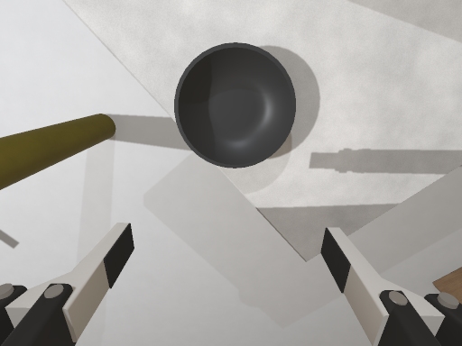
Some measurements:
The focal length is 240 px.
Lining up with the bowl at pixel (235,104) — what's the left/right and up/down move for the gripper? Right 0.4 centimetres and up 5.0 centimetres
What's the lateral misalignment of the spot at pixel (244,168) relative to the jaws? Right 1.3 centimetres
I need the approach-axis distance from the fingertips to the bowl. 11.4 centimetres
What is the distance that the fingertips are from the spot at pixel (324,109)? 15.2 centimetres
what depth is the spot at pixel (365,191) at 23.4 centimetres
